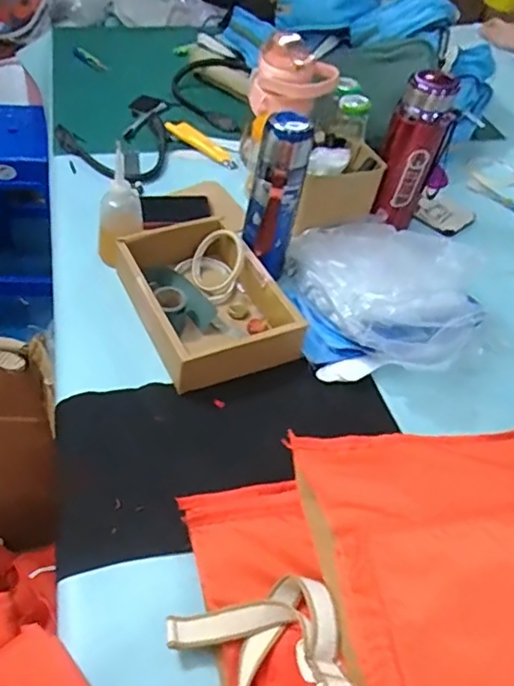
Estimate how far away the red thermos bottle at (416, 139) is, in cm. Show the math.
Edge pixels: (448, 74), (387, 223)
Physical size: about 23.9 cm
Apparent size = sqrt((448 - 387)^2 + (223 - 74)^2) = 161 px
Focal length: about 580 px
Distance from the camera = focal length * physical size / apparent size = 580 * 23.9 / 161 = 86.1 cm
